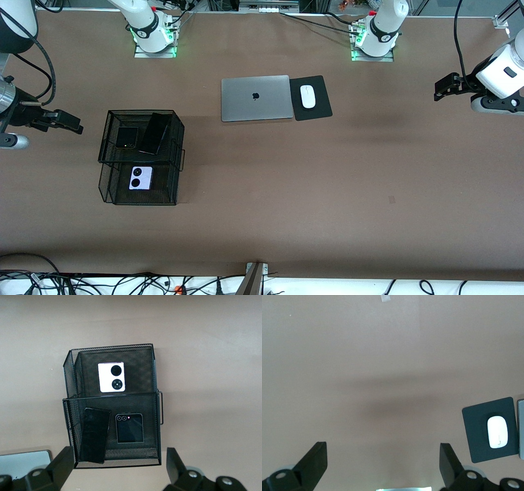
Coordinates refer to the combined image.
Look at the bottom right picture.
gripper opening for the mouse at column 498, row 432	2.4 in
